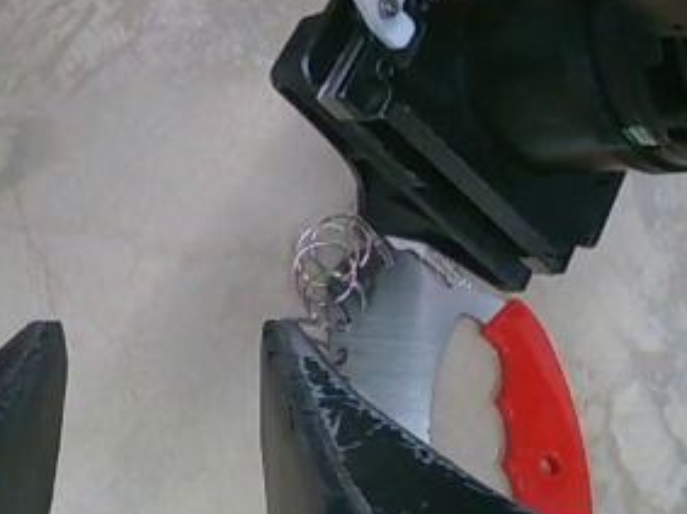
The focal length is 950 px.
The distance between the lens and pixel (142,313) is 31.6 cm.
The distance between the lens and pixel (78,221) is 32.1 cm.
The distance between the lens and pixel (246,391) is 31.8 cm.
The distance between the lens and pixel (292,483) is 10.1 cm.
The distance between the lens and pixel (37,216) is 31.7 cm.
The distance between the lens and pixel (212,442) is 30.7 cm.
From where the picture was taken, pixel (394,105) is about 21.9 cm away.
